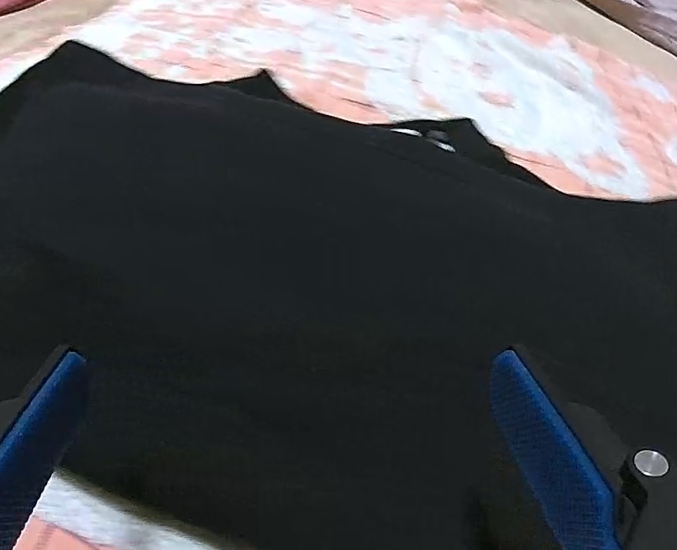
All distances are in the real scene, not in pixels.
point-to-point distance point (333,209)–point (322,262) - 3.9 centimeters.
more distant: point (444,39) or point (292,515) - Point (444,39).
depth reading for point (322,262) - 21.3 centimeters.
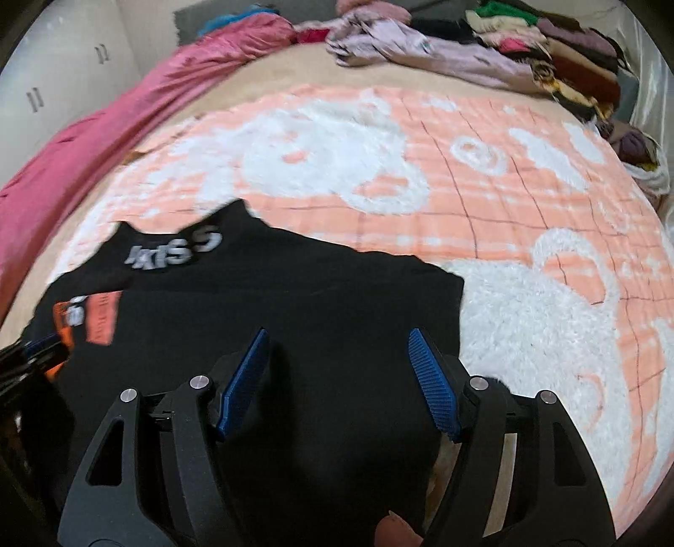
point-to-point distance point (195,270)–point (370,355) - 12.5 centimeters.
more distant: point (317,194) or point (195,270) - Point (317,194).
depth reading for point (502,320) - 12.9 centimeters.
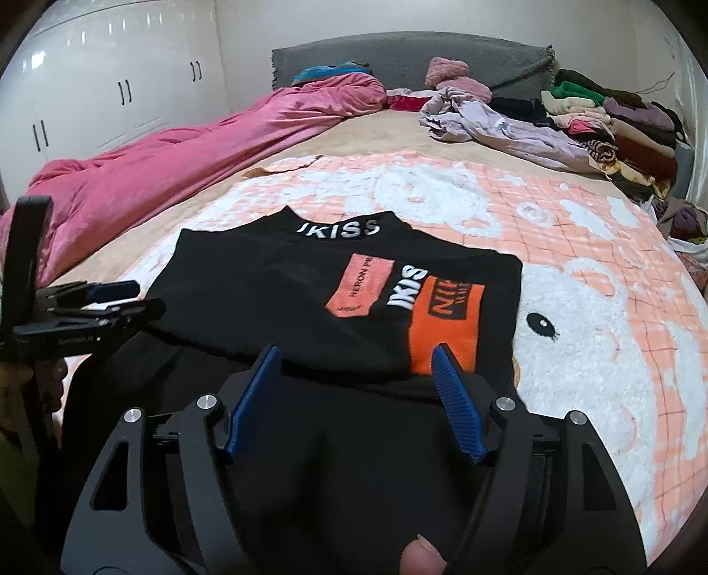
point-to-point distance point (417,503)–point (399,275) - 17.8 centimeters.
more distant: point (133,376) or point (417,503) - Point (133,376).
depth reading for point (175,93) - 159.8 centimeters.
